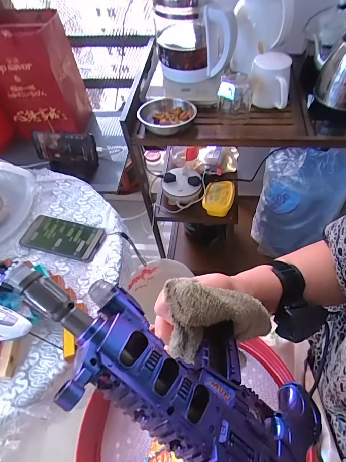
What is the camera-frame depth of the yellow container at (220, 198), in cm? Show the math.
Edges: (218, 181), (218, 217)
True size across the view ≈ 9.7 cm
Apparent size = 217 − 181 = 36 px
Focal length ≈ 310 px
Distance = focal length × true size ÷ apparent size = 310 × 9.7 ÷ 36 = 83.5 cm
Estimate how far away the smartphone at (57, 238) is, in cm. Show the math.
Edges: (27, 230), (99, 247)
True size across the view ≈ 14.2 cm
Apparent size = √((99 − 27)² + (247 − 230)²) = 74 px
Distance = focal length × true size ÷ apparent size = 310 × 14.2 ÷ 74 = 59.5 cm
